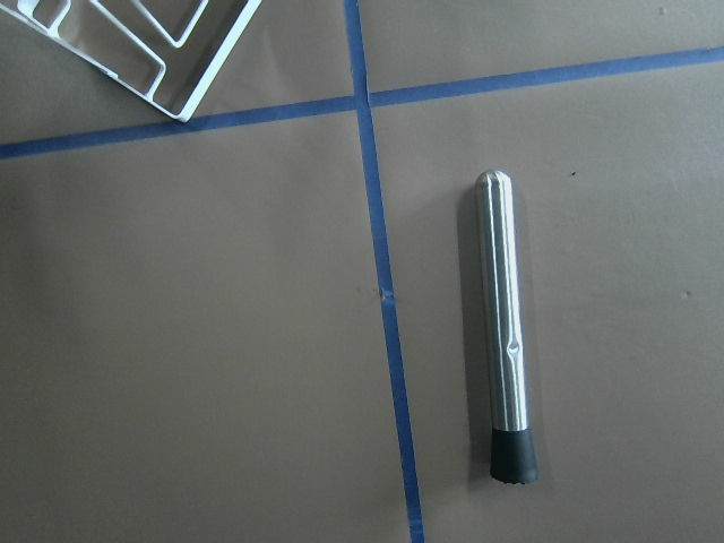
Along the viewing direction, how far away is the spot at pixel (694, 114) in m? about 0.352 metres
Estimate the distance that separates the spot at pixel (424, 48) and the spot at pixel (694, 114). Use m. about 0.186 metres
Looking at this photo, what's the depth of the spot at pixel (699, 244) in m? about 0.357 metres
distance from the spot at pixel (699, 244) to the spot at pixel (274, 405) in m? about 0.313 metres
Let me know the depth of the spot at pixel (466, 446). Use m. about 0.373 metres
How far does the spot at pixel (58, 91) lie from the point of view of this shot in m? about 0.360 metres
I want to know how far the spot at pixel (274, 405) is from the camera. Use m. about 0.373 metres
